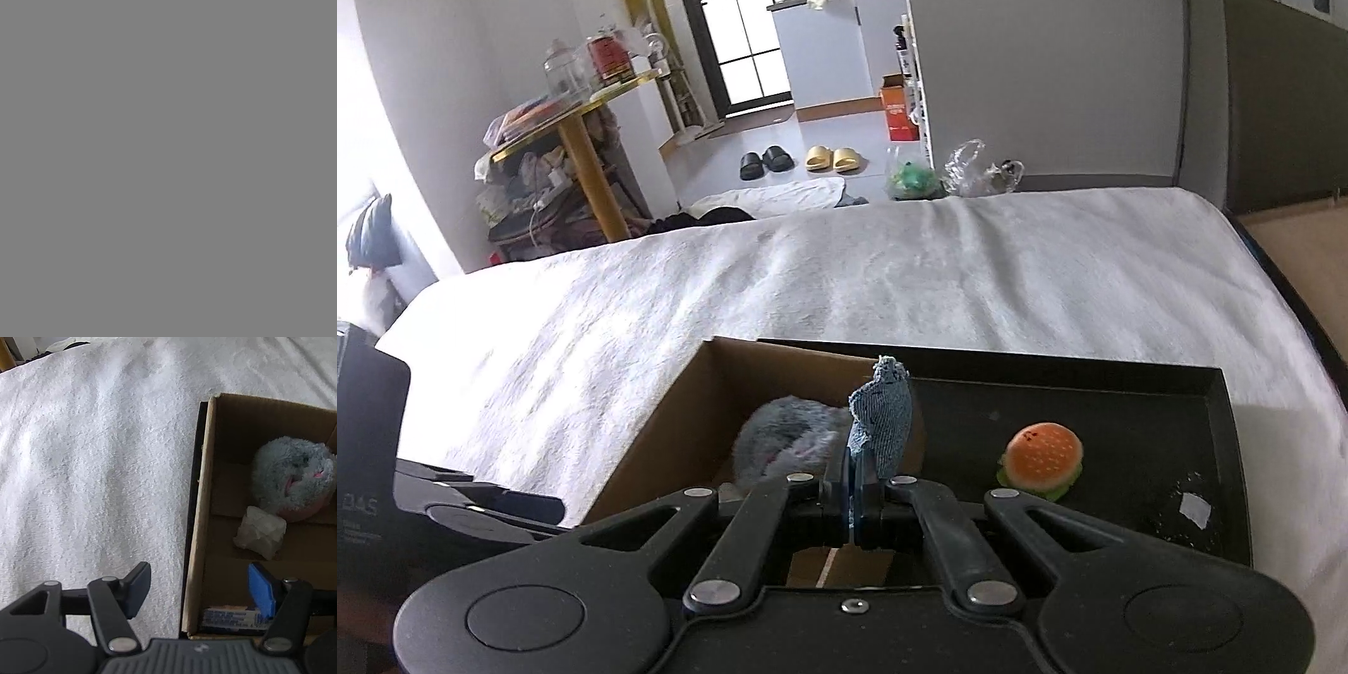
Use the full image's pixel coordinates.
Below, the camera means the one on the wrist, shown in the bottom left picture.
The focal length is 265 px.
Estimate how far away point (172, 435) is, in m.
0.309
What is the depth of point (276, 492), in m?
0.201
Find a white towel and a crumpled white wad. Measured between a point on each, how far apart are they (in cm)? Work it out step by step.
White towel: at (61, 445), depth ≈ 31.5 cm
Crumpled white wad: at (261, 532), depth ≈ 20.2 cm
Offset in the image plane ≈ 25.5 cm
Depth offset = 31.5 - 20.2 = 11.3 cm
Distance = sqrt(offset in the image plane^2 + depth offset^2) = sqrt(25.5^2 + 11.3^2) = 27.9 cm
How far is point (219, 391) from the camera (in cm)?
35.4
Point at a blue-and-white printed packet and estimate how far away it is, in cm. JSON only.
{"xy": [232, 618], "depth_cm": 15.6}
